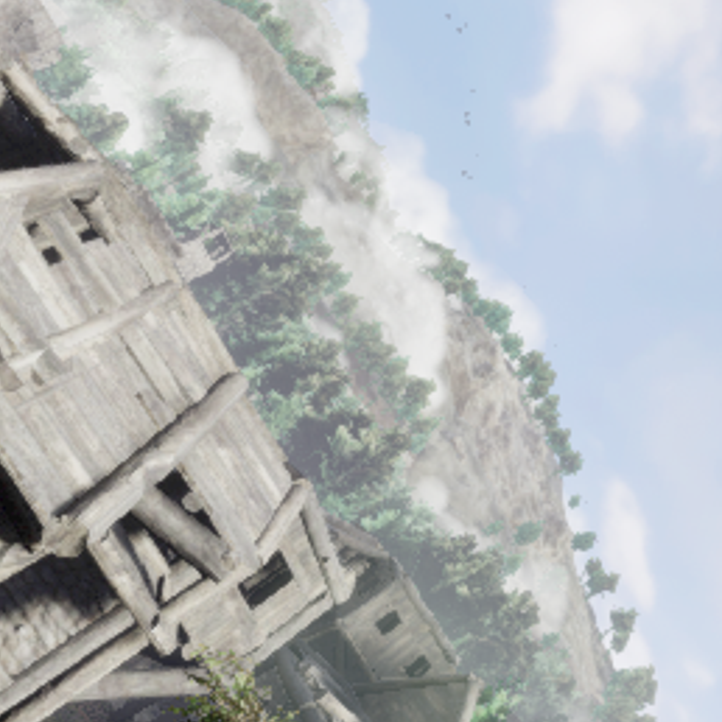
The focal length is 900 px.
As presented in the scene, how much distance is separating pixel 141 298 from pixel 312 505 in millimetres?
5238

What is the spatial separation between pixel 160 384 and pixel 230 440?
6.07ft

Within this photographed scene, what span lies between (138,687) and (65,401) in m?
6.88

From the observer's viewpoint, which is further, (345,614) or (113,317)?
(345,614)

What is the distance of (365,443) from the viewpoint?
81474 millimetres

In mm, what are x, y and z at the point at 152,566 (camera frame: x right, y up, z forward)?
(-3558, -3684, 17967)

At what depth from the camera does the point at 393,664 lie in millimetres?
37396

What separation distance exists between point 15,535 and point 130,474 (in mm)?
1526

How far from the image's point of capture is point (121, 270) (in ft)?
54.3

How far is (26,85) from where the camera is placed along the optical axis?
17.4 meters

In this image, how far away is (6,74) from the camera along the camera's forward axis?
1732 centimetres

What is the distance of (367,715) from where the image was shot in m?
28.7

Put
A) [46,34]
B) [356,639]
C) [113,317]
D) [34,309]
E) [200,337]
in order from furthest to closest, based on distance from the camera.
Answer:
[46,34], [356,639], [200,337], [113,317], [34,309]

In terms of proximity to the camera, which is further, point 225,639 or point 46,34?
point 46,34

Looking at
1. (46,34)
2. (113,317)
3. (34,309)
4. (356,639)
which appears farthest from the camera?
(46,34)

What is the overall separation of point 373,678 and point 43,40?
200 ft

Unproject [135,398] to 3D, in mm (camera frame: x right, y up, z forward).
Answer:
(-3312, -523, 15217)

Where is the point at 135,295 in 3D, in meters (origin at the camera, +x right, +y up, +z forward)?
(-3.64, 1.20, 16.55)

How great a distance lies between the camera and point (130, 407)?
590 inches

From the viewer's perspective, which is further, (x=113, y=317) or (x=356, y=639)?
(x=356, y=639)

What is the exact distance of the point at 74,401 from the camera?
13948mm

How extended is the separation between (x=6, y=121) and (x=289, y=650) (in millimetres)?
18030

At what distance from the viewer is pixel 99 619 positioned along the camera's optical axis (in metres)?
17.8
